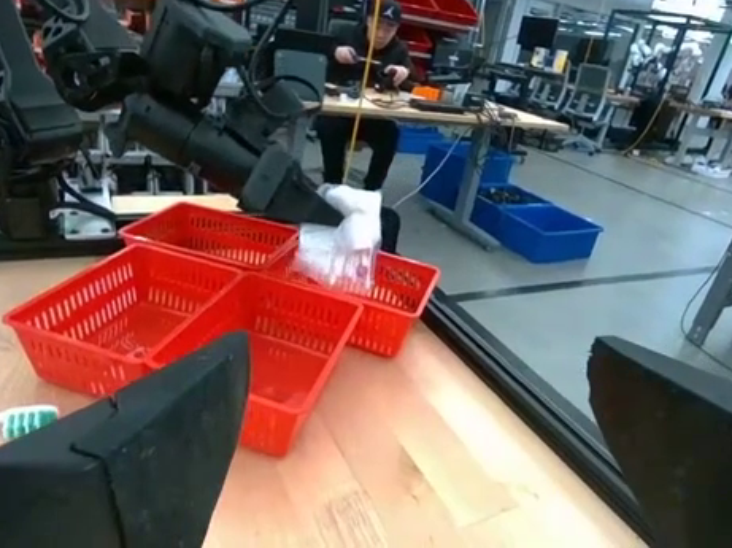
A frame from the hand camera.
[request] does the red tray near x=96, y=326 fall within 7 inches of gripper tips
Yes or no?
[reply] No.
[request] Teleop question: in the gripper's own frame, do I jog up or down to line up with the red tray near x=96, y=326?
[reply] Down.
